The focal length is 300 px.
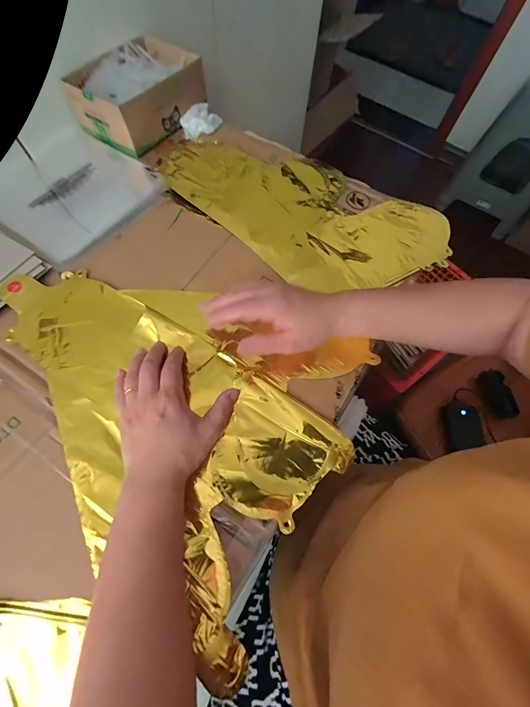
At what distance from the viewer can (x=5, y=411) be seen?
0.324 metres

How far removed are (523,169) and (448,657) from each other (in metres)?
1.809

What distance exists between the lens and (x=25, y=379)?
33.8 cm

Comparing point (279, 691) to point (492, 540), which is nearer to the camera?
point (492, 540)

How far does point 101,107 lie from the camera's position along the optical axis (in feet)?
1.465

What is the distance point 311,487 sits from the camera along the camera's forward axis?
0.988 feet

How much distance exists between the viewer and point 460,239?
5.769 ft

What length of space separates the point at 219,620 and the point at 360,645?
142mm

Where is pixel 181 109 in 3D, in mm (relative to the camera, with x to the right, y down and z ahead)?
(-142, -417, 510)

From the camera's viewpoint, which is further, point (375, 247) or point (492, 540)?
point (375, 247)

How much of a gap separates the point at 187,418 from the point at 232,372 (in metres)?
0.079

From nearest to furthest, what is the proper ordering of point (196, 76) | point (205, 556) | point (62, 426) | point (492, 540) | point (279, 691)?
1. point (492, 540)
2. point (205, 556)
3. point (62, 426)
4. point (279, 691)
5. point (196, 76)

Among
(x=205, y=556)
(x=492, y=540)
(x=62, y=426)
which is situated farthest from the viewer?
(x=62, y=426)

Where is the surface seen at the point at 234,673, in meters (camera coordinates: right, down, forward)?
(-0.026, 0.268, 0.250)

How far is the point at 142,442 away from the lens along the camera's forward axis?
0.274 meters

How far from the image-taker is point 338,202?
0.461 meters

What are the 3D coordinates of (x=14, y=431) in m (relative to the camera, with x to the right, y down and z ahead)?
(-0.266, 0.083, 0.316)

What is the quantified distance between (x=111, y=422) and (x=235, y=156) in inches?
17.47

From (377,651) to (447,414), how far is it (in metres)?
0.624

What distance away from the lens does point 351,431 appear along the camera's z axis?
19.11 inches

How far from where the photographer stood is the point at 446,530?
0.600ft

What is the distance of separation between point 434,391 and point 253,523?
0.568 metres

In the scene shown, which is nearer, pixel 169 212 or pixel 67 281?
pixel 67 281
